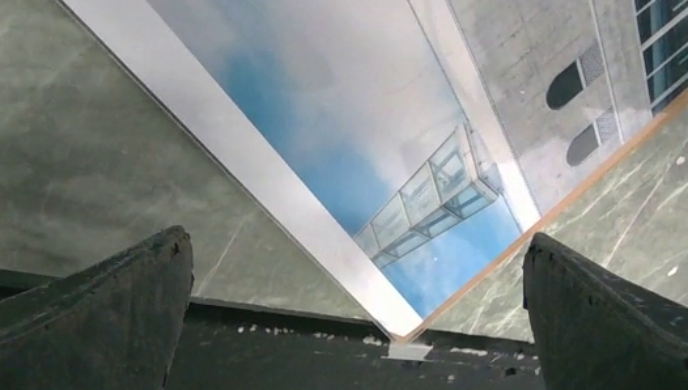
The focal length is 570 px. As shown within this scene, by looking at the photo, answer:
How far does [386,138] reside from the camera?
198 millimetres

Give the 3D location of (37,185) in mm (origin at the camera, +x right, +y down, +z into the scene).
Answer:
(-83, -3, 158)

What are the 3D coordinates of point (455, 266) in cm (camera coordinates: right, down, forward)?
(5.2, 3.2, 25.7)

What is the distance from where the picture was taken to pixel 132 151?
164mm

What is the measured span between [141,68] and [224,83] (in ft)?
0.074

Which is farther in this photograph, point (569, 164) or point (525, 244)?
point (525, 244)

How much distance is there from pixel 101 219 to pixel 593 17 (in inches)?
7.38

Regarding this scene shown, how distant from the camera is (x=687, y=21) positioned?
234 millimetres

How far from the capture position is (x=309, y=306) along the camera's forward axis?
23.1cm

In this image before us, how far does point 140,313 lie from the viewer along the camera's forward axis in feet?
0.392

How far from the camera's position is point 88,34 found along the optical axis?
0.143 metres

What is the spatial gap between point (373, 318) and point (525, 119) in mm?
108

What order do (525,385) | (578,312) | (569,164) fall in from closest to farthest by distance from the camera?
(578,312), (569,164), (525,385)

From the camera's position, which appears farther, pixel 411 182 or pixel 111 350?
pixel 411 182

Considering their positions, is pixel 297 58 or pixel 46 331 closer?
pixel 46 331

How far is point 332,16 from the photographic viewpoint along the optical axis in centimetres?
16.5

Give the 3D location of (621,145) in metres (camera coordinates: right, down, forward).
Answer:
(0.134, -0.023, 0.261)

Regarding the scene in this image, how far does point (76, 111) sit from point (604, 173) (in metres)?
0.237

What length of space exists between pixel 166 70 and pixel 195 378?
12.4 centimetres

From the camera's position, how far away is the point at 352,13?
16.7cm

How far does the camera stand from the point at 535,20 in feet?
0.648

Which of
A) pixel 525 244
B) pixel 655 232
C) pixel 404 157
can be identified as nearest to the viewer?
pixel 404 157

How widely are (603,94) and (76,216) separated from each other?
0.207 metres
